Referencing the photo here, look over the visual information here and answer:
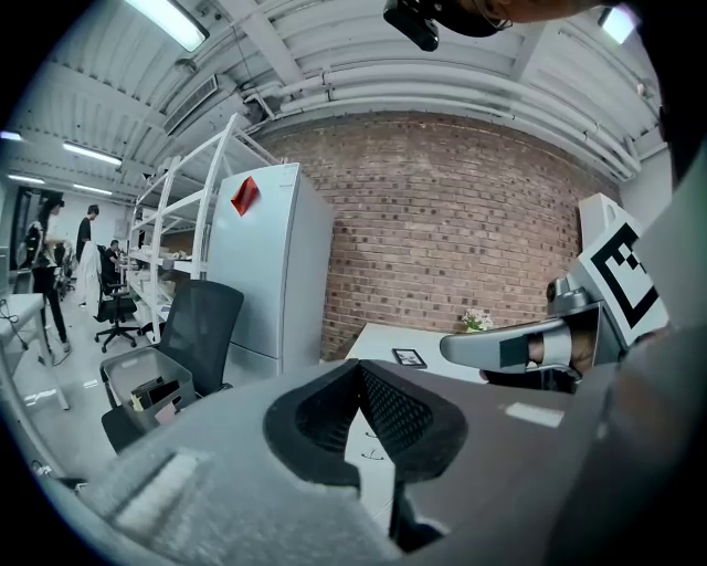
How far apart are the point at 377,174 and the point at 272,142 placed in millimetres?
1226

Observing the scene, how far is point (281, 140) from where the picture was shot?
130.3 cm

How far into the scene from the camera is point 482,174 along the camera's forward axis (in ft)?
3.064

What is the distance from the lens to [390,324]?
3.659 feet

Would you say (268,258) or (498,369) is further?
(268,258)

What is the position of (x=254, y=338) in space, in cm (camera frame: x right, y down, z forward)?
(-44.7, 26.3, 64.9)

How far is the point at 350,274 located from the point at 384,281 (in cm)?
24.4

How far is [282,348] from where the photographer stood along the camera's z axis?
67.9cm

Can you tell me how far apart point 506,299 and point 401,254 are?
32.30 inches

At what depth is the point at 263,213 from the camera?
622 mm

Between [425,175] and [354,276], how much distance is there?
90.3 cm

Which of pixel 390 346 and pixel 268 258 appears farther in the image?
pixel 390 346

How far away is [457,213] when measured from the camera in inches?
39.18

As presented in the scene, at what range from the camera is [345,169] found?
1.163 metres

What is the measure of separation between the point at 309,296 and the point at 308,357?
1.302ft

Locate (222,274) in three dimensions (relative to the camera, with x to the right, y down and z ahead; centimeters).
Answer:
(-64.1, -2.2, 67.9)

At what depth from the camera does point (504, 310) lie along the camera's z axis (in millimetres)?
933

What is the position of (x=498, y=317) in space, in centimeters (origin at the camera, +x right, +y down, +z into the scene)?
(100.0, 27.0, 94.4)

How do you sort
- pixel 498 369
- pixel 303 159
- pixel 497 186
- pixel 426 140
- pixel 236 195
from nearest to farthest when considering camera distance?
pixel 498 369, pixel 236 195, pixel 497 186, pixel 426 140, pixel 303 159

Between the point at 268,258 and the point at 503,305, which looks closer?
the point at 268,258

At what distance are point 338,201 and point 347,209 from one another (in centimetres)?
9.8

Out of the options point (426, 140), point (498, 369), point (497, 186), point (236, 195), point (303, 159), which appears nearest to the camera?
point (498, 369)

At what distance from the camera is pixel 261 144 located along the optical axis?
136.3 cm
